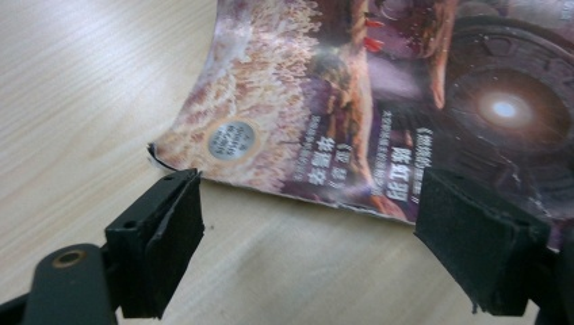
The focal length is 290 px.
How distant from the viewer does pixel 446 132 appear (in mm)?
132

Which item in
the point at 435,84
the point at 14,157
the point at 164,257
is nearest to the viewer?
the point at 164,257

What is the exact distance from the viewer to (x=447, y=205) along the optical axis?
7.8 centimetres

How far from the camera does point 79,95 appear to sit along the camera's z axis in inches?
7.41

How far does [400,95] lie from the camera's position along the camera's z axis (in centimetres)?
14.6

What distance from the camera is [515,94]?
0.451ft

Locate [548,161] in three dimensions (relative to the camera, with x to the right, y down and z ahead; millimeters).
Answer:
(108, 0, 120)

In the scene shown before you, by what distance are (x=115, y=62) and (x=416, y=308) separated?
0.224 metres

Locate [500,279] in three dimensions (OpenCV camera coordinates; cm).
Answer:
(4.5, 2.5, 6.2)

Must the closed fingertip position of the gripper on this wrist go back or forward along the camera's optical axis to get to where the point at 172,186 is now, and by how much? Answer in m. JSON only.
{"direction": "back", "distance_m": 0.032}

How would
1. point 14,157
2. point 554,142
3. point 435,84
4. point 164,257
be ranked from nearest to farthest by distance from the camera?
point 164,257
point 554,142
point 435,84
point 14,157

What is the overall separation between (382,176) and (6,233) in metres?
0.185

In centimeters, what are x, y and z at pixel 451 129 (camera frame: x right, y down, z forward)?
(7.5, -1.5, 13.3)

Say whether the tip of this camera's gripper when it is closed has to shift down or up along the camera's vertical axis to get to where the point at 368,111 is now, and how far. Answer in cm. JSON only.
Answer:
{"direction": "up", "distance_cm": 3.2}

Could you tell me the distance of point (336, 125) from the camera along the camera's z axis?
14.3cm

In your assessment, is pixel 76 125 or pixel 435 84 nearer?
pixel 435 84

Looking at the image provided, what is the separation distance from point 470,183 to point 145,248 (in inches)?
3.26

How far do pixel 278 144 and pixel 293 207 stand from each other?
0.104 ft

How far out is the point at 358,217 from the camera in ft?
0.414

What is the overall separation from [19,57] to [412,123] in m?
0.276

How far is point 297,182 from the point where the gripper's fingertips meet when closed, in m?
0.019

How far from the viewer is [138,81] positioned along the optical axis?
186mm

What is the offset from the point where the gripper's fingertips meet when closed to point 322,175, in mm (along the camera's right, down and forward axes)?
(6, -2, 17)

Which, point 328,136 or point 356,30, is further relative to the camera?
point 356,30

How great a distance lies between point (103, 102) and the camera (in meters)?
0.182

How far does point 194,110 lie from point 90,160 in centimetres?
6.3

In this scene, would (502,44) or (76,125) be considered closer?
(502,44)
